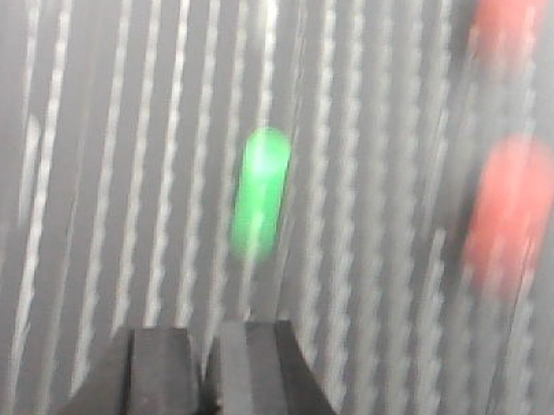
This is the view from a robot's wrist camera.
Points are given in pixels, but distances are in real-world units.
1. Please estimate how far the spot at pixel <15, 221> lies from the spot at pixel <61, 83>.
7.9 centimeters
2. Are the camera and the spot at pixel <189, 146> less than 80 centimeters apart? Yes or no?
yes
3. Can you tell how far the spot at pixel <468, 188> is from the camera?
39.4 centimeters
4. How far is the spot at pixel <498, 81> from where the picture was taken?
40.7 centimeters
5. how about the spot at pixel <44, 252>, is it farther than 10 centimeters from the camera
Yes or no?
yes
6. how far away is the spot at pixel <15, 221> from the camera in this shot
34.1 centimeters
